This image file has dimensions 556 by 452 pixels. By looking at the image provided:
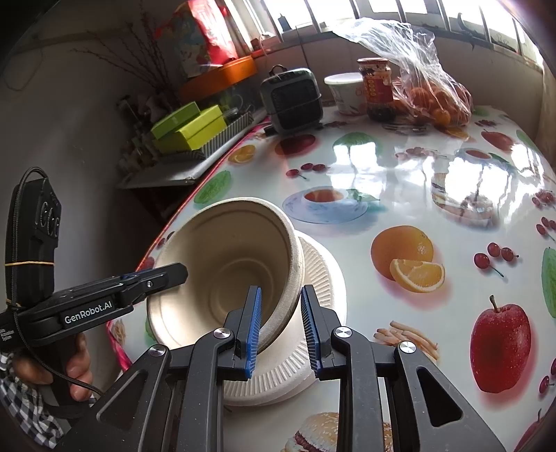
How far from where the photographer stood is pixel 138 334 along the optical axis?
0.23m

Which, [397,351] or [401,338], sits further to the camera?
[401,338]

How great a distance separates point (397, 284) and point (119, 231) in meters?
1.19

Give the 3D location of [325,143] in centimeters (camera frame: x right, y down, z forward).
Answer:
(8.6, -16.9, 35.6)

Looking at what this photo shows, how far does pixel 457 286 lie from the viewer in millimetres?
137

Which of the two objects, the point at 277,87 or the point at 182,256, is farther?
the point at 277,87

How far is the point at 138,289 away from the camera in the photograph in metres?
0.12

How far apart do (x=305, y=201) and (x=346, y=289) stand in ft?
0.43

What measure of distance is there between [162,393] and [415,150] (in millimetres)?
383

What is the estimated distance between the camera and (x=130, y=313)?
0.26m

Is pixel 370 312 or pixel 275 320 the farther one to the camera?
pixel 370 312

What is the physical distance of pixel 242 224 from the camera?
0.18 meters

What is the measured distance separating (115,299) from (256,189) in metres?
0.27

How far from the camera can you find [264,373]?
0.427 ft

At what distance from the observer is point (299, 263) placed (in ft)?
0.40

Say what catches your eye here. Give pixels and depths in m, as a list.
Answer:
- red-labelled jar [377,87]: 0.301 m
- fruit-print tablecloth [434,195]: 0.204 m

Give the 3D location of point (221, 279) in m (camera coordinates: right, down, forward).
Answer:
(-0.052, 0.040, 0.190)

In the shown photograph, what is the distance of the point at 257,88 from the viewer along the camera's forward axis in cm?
65.8
